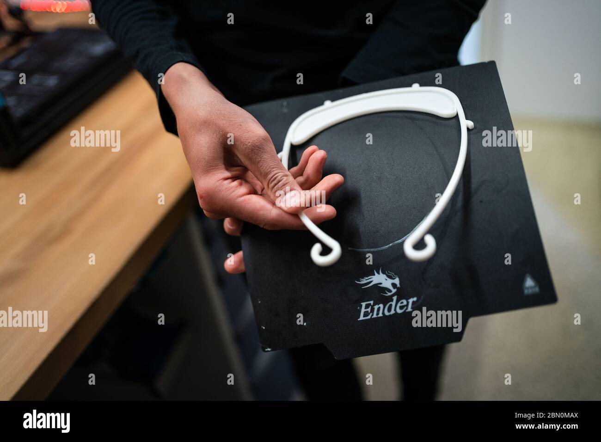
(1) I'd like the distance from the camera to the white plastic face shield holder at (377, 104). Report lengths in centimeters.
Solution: Estimated at 47.8 cm.
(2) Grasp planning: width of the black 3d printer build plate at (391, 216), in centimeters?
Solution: 25.2 cm, roughly.
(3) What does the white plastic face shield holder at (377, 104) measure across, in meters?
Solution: Maybe 0.169 m.
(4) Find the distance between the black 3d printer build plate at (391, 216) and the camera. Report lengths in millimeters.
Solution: About 433 mm.
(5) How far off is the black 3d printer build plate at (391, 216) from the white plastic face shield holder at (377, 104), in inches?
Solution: roughly 4.2 in
